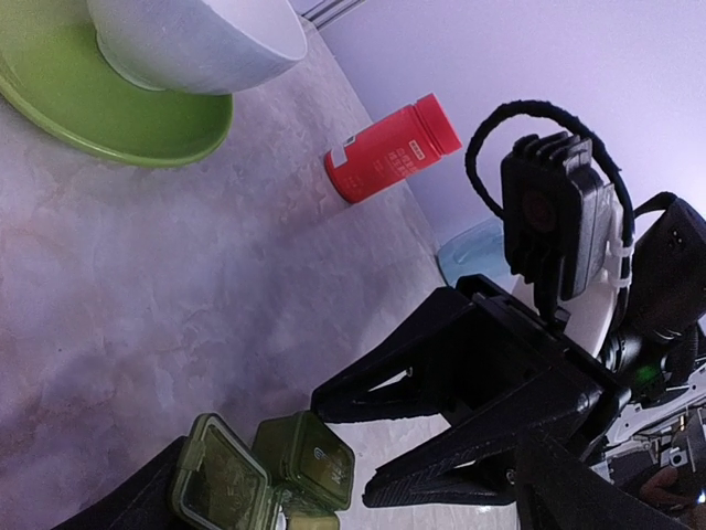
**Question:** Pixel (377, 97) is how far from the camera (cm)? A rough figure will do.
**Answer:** 62 centimeters

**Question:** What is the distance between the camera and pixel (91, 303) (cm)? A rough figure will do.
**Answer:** 10 centimeters

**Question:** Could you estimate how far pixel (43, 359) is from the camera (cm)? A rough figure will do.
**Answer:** 8 centimeters

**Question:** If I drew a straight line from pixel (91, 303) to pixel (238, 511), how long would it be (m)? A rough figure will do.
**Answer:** 0.08 meters

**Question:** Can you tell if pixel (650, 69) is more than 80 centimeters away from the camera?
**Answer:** No

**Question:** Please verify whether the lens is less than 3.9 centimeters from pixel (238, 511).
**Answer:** No

